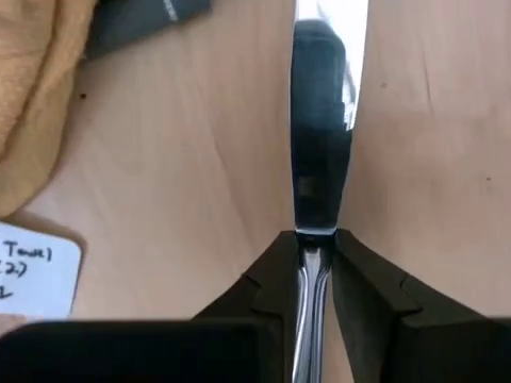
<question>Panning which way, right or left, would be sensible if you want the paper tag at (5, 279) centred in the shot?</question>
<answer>left</answer>
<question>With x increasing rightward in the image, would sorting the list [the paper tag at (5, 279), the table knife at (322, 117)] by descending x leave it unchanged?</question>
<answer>no</answer>
